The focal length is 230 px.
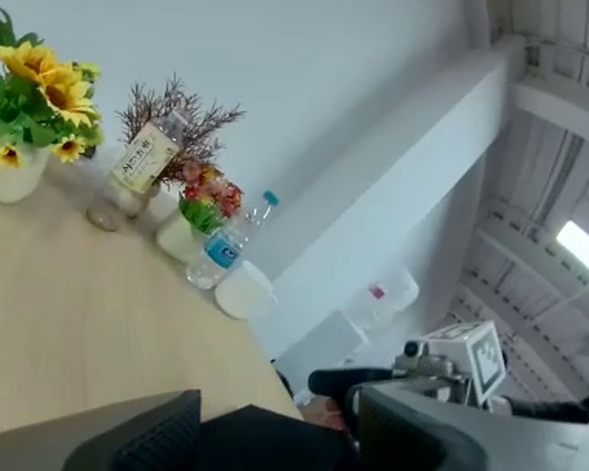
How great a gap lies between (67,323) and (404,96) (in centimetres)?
143.1

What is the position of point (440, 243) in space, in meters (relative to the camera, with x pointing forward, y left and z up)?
(2.066, -1.398, -0.030)

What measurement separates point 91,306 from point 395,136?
1155 millimetres

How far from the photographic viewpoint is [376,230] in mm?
1074

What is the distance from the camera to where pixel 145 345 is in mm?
212

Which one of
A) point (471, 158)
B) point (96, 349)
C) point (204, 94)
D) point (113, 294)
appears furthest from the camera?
point (471, 158)

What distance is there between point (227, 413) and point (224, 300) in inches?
8.83

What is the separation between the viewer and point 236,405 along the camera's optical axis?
0.796 feet

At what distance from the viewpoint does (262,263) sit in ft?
3.235

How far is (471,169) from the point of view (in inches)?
67.08

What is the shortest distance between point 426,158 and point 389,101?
32.5cm

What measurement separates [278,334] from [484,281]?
4.287 m

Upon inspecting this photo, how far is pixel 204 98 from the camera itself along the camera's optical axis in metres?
0.688

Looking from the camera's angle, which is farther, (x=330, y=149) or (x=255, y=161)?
(x=330, y=149)

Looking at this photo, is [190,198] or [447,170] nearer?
[190,198]

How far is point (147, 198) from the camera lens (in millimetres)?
416

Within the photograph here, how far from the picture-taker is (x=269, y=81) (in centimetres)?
76.1

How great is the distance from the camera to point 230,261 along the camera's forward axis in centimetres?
42.4

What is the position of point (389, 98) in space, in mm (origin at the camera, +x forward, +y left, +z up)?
(1040, -447, 668)

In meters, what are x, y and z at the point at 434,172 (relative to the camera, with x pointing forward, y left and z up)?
(1.087, -0.689, 0.335)

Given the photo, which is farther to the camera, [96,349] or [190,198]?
[190,198]

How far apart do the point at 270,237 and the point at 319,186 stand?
1.030 ft

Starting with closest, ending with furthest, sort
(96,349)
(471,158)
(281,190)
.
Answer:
(96,349)
(281,190)
(471,158)
